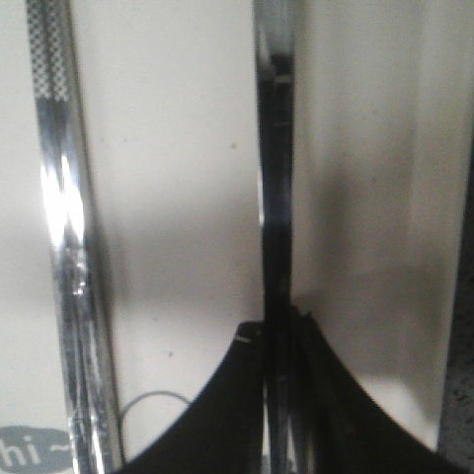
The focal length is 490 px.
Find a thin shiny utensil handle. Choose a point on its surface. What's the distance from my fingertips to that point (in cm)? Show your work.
Where the fingertips would meet: at (282, 359), depth ≈ 11.7 cm
Thin shiny utensil handle: at (86, 355), depth ≈ 13.4 cm
Forward = object depth - fingertip depth = 13.4 - 11.7 = 1.7 cm
Right of the fingertips ≈ -5.3 cm
Down from the fingertips ≈ 0.4 cm
Total distance = sqrt(forward^2 + right^2 + down^2) = sqrt(1.7^2 + (-5.3)^2 + 0.4^2) = 5.6 cm
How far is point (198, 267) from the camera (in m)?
0.125
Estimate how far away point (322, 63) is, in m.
0.110
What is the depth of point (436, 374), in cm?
13.4
